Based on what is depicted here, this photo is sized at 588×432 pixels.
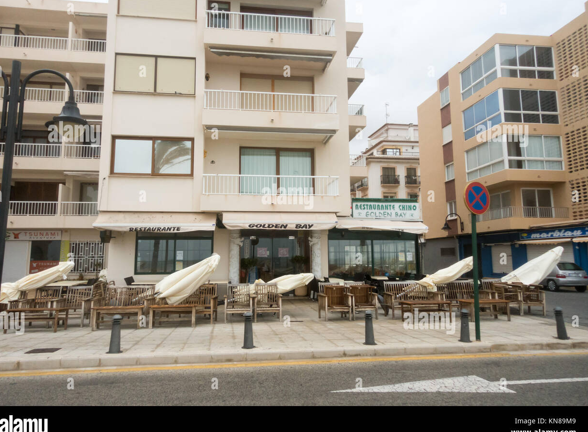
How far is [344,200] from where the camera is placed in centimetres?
1608

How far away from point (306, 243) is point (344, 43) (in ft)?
30.8

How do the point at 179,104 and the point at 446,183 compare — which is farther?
the point at 446,183

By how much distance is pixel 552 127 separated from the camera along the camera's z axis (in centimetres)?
2689

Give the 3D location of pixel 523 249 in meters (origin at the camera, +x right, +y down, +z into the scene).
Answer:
(16.82, 2.47, 27.87)

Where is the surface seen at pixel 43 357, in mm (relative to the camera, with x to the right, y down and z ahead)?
(-4304, 2433, 6371)

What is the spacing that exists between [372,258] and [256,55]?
10501 millimetres

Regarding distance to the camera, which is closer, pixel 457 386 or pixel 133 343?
pixel 457 386

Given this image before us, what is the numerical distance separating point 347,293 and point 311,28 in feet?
41.6

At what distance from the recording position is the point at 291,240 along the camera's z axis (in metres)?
17.4

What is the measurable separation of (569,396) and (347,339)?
3.98 metres

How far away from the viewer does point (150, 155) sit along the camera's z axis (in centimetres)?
1492

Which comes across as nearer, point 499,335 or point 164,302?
point 499,335

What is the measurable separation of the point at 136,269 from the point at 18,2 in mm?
19724

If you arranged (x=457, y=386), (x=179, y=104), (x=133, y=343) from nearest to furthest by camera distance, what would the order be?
(x=457, y=386)
(x=133, y=343)
(x=179, y=104)

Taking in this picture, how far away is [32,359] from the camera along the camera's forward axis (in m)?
6.24

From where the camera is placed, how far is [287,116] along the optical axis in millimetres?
15439

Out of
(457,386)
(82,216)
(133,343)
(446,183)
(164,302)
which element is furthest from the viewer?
(446,183)

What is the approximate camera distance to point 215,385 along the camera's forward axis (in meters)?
5.24

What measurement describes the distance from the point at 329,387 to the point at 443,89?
35.1m

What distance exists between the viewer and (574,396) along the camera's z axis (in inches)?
190

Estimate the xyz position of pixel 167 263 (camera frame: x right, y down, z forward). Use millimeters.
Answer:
(-5154, 1942, 15256)

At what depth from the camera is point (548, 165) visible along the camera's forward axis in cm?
2683
